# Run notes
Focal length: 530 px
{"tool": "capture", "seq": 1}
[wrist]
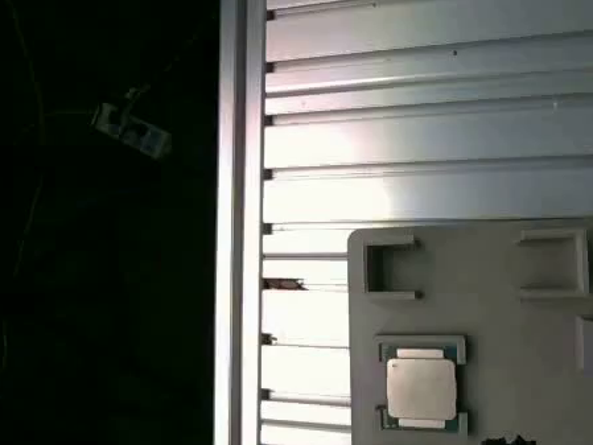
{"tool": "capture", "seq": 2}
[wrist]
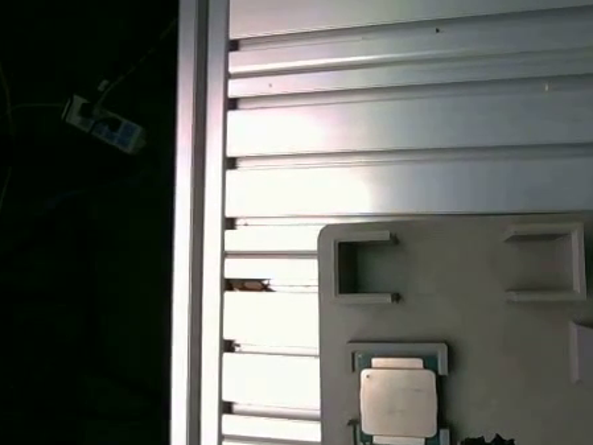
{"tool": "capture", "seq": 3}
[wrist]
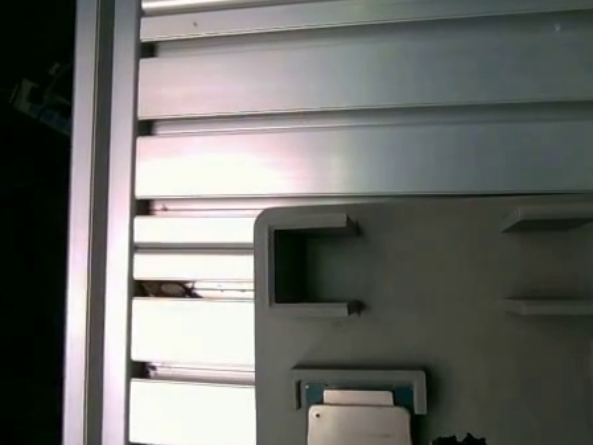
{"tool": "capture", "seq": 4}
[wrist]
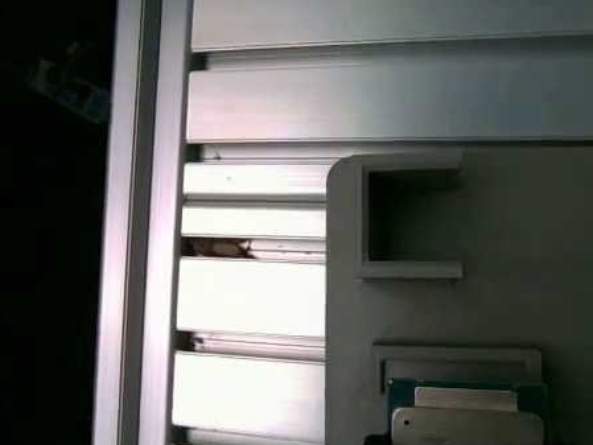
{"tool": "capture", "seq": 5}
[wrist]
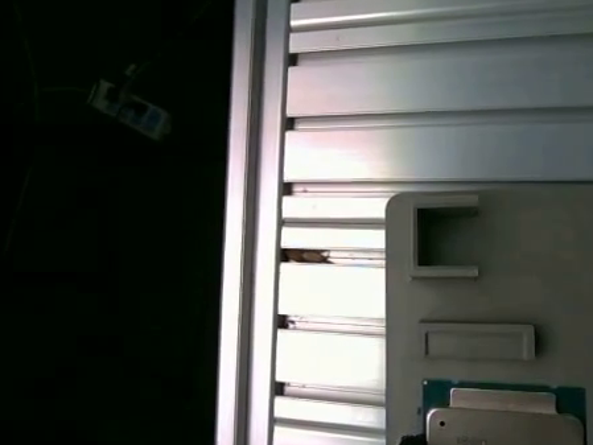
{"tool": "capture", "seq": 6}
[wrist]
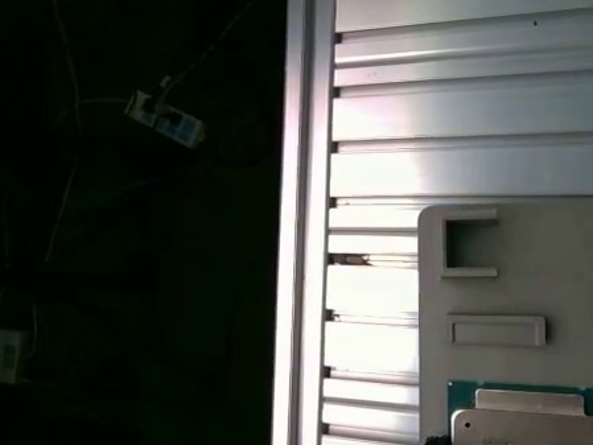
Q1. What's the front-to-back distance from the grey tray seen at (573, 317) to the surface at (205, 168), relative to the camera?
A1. 101.2 centimeters.

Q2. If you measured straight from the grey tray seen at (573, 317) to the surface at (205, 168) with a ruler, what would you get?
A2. 109.3 centimeters.

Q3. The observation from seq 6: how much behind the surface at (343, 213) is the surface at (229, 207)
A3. 91.0 centimeters.

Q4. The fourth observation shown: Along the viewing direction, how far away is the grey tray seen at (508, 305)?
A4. 16.2 centimeters.

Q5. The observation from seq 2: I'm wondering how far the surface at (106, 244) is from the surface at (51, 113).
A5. 37.8 centimeters.

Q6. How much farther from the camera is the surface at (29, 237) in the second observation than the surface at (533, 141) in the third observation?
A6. 110.0 centimeters.

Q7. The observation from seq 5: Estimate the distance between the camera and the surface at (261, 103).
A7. 30.1 centimeters.

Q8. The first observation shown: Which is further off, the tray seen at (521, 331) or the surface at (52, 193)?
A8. The surface at (52, 193).

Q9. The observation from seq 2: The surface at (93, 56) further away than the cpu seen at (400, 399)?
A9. Yes.

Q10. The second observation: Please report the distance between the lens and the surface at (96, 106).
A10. 128.7 centimeters.

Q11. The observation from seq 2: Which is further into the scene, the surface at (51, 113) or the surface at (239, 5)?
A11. The surface at (51, 113).

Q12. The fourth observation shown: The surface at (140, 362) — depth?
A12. 20.3 centimeters.

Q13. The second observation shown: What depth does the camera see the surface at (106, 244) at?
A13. 123.8 centimeters.

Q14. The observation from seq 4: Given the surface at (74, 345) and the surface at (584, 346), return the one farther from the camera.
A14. The surface at (74, 345).

